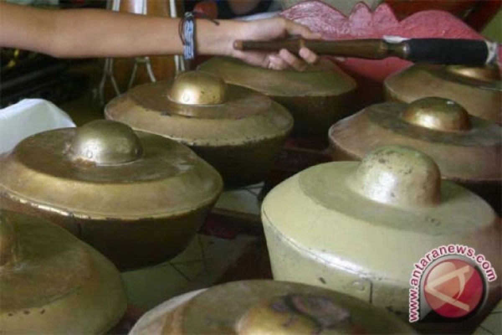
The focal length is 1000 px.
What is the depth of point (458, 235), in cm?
85.3
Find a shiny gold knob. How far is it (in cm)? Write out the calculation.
Position in the image: (397, 176)
Edge pixels: (354, 173), (439, 181)
Span in the image = √((439 − 354)² + (181 − 173)²) = 85 px
Real span ≈ 7.6 cm
Depth = focal length × real span ÷ span in the image = 1000 × 7.6 ÷ 85 = 89.4 cm
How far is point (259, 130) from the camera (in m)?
1.113
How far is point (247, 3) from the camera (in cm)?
162.1
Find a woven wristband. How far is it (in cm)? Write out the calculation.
Position in the image: (190, 32)
Edge pixels: (185, 58), (195, 11)
Span in the image = √((195 − 185)² + (58 − 11)²) = 48 px
Real span ≈ 6.4 cm
Depth = focal length × real span ÷ span in the image = 1000 × 6.4 ÷ 48 = 133.3 cm
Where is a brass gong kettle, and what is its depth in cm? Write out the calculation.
Position in the image: (210, 122)
Edge pixels: (113, 99), (283, 145)
Span in the image = √((283 − 113)² + (145 − 99)²) = 176 px
Real span ≈ 19.7 cm
Depth = focal length × real span ÷ span in the image = 1000 × 19.7 ÷ 176 = 111.9 cm
